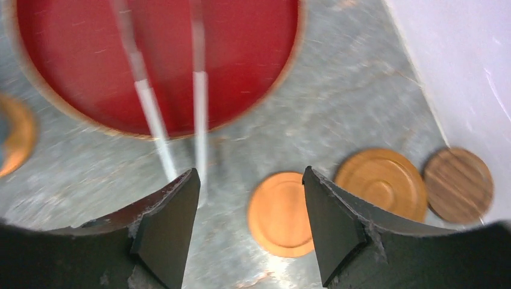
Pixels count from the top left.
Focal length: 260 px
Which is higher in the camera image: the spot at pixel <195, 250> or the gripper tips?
the gripper tips

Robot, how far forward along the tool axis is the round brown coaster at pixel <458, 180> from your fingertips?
approx. 3.0 inches

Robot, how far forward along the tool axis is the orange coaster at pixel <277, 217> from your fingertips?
approx. 1.3 inches

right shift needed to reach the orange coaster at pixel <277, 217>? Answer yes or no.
yes

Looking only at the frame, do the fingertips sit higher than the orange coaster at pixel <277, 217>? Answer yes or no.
yes

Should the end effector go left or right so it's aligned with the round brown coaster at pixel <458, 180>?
right

